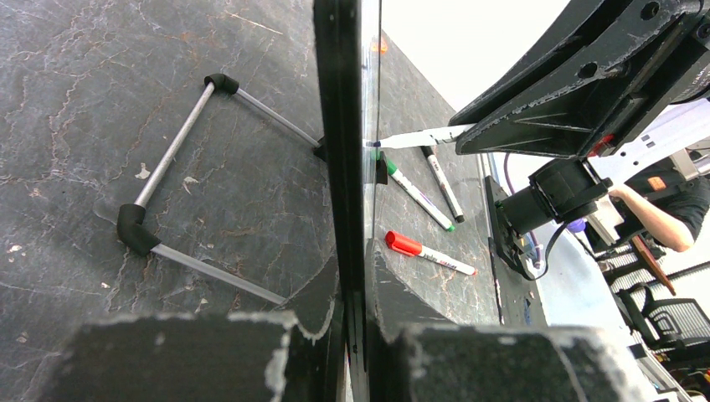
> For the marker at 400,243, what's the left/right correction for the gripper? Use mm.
38 mm right
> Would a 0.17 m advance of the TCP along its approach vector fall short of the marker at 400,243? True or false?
false
